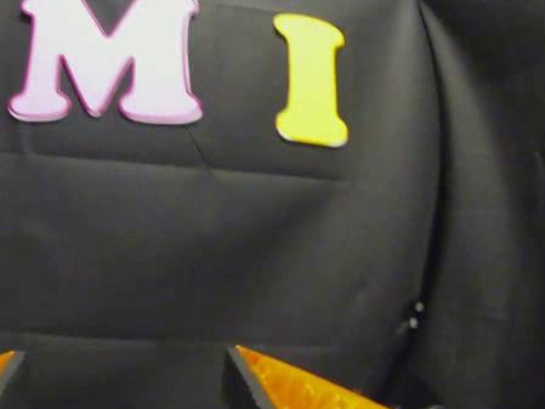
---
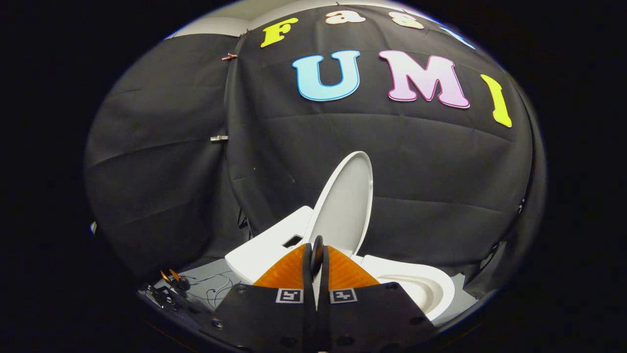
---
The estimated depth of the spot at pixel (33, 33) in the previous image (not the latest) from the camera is 625 millimeters.
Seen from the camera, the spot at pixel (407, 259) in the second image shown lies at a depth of 751 millimeters.
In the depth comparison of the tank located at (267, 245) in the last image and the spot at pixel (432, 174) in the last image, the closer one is the tank located at (267, 245) in the last image.
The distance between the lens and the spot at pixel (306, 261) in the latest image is 107 millimeters.
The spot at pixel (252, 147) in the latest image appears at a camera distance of 1036 millimeters.
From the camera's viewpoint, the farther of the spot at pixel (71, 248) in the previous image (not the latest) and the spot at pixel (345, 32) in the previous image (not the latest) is the spot at pixel (345, 32) in the previous image (not the latest).
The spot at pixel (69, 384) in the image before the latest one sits 632 millimeters from the camera.
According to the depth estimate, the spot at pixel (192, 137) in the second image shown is 753 millimeters from the camera.
